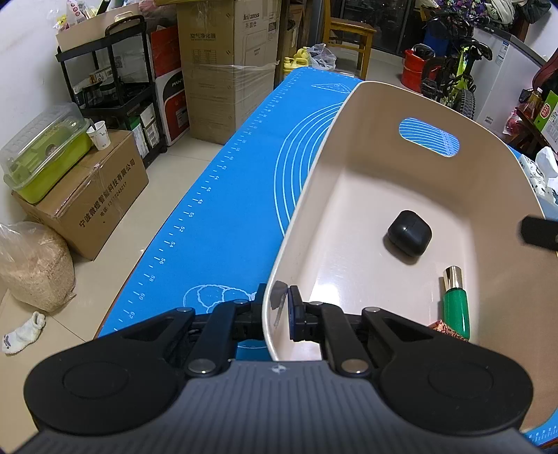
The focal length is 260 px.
real distance the gold cap at column 453, row 277 to the black case at column 408, row 237:
6 centimetres.
point column 178, row 257 observed depth:
22 centimetres.
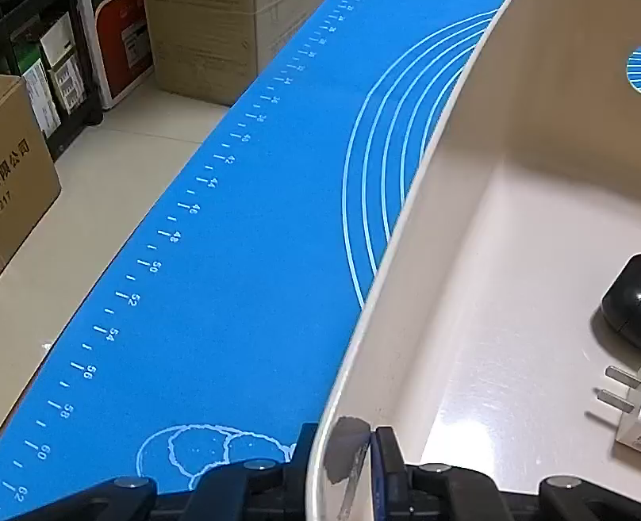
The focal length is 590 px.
real distance point column 378, row 156 to point column 465, row 423:
16 centimetres.
point column 404, row 147 observed depth:
32 centimetres.
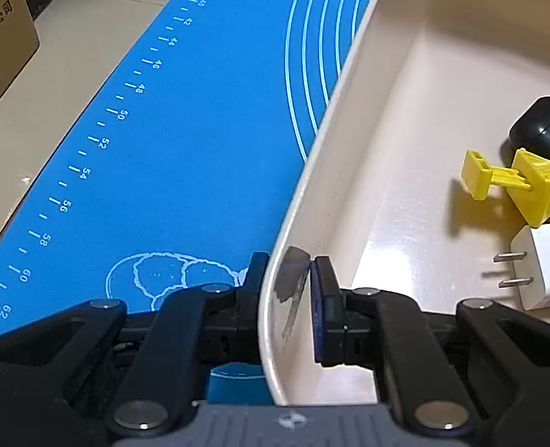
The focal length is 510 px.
real distance point column 535, row 78 to point column 227, row 388:
25 centimetres.
point column 266, row 148 observed depth:
25 centimetres.
